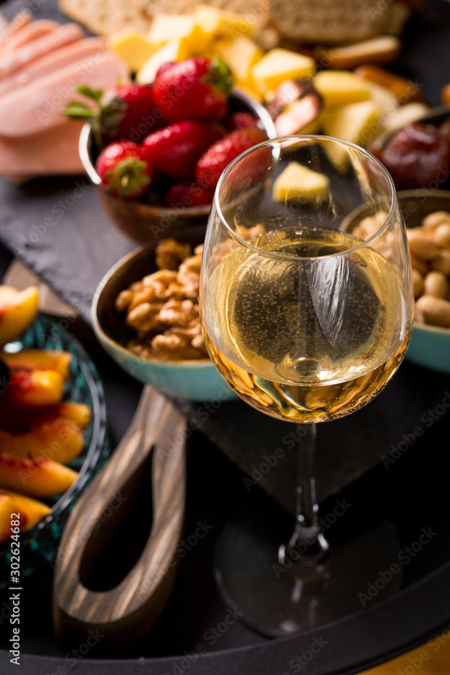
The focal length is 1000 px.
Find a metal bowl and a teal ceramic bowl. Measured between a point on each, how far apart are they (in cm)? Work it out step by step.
Metal bowl: pixel (154, 215), depth ≈ 50.0 cm
Teal ceramic bowl: pixel (118, 334), depth ≈ 46.8 cm
Offset across the image ≈ 6.1 cm
Depth offset = 50.0 - 46.8 = 3.2 cm
Straight-line distance = √(offset across the image² + depth offset²) = √(6.1² + 3.2²) = 6.9 cm
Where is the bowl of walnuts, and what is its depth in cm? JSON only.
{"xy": [159, 318], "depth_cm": 45.4}
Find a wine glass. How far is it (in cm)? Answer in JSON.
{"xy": [305, 352], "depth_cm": 36.5}
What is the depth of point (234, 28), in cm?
64.0
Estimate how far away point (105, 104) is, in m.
0.537
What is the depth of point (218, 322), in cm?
37.5
